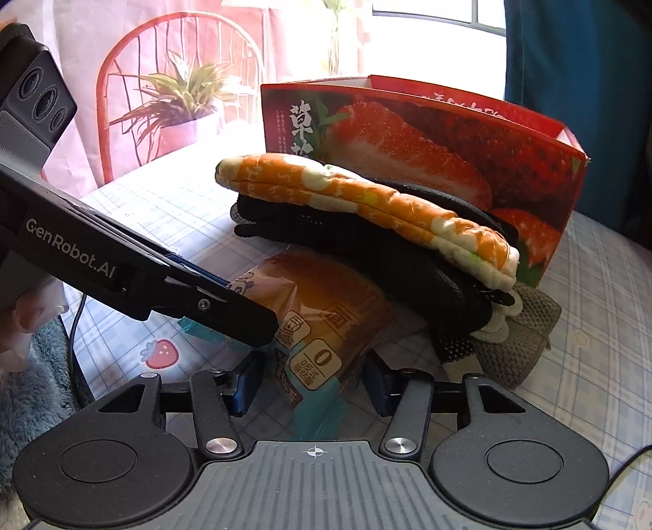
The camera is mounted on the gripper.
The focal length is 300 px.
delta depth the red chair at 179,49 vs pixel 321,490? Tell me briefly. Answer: Approximately 37.8 cm.
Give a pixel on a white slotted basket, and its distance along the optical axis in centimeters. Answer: I can't answer that: there isn't a white slotted basket in the photo.
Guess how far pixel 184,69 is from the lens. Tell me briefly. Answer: Depth: 45.8 cm.
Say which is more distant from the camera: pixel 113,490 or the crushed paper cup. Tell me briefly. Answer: I can't spot any crushed paper cup.
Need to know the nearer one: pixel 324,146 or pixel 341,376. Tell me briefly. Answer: Pixel 341,376 is closest.
